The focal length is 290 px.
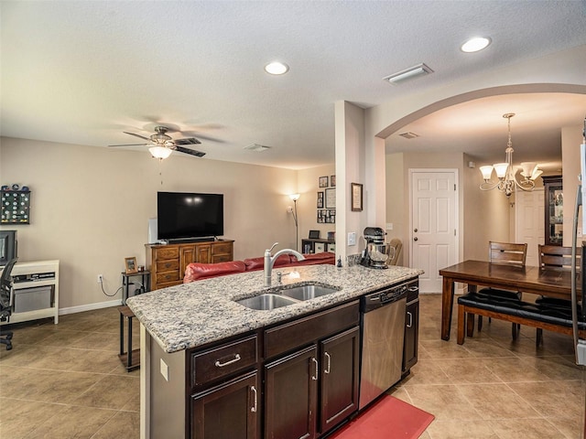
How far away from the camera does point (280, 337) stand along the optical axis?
4.93ft

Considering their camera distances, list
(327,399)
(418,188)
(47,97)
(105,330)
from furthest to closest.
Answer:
(418,188), (105,330), (47,97), (327,399)

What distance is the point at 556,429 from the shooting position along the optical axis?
1.93 metres

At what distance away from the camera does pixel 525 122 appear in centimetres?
354

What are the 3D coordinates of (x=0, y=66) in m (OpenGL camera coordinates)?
(-2.12, 1.11, -2.14)

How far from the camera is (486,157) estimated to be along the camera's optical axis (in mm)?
5641

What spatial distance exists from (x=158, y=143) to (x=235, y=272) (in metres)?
1.89

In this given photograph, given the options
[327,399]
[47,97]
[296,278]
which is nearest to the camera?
[327,399]

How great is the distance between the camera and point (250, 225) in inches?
252

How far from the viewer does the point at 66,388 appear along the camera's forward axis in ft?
8.02

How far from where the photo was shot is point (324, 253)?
134 inches

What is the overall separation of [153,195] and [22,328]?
2.50 meters

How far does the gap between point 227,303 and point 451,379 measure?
2.15 meters

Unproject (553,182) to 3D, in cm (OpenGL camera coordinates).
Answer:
(524, 75, -592)

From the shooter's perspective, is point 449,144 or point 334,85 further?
point 449,144

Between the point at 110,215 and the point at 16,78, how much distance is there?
2713 mm

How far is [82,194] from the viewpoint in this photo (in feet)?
14.7

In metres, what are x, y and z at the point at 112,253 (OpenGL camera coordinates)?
(-2.91, -0.55, -4.73)

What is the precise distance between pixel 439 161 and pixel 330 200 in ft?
7.39

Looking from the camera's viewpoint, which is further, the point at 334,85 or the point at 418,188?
the point at 418,188

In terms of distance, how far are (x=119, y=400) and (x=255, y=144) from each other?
357 cm

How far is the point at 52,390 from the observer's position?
2406mm

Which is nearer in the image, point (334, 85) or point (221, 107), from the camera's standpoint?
point (334, 85)
